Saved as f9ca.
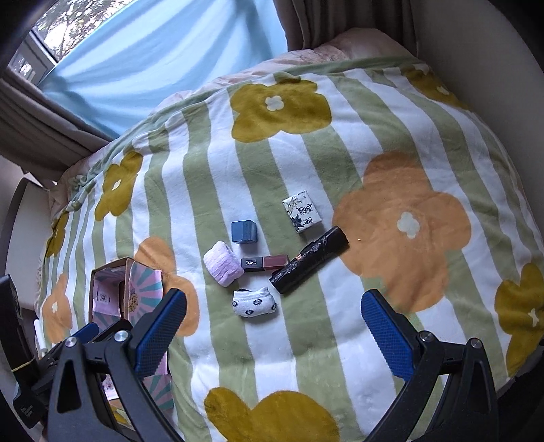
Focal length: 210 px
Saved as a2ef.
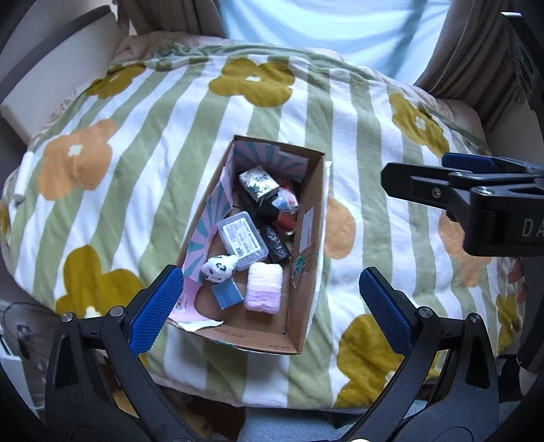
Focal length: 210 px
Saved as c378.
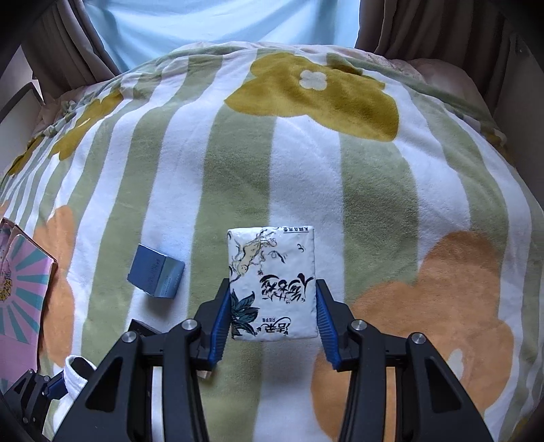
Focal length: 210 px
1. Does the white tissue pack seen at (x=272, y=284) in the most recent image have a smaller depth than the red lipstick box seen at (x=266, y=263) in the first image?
yes
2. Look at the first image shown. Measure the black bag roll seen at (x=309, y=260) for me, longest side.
5.6 inches
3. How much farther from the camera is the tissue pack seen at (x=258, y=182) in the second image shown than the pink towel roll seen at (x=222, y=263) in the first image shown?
2.3 inches
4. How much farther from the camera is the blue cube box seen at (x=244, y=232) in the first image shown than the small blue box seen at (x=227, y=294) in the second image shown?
2.2 inches
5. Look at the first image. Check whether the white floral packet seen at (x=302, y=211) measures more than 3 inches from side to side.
no
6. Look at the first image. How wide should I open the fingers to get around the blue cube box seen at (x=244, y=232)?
1.8 inches
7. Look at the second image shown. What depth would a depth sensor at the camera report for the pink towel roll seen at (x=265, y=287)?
11.7 inches
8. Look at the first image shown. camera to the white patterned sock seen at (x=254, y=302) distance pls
11.9 inches
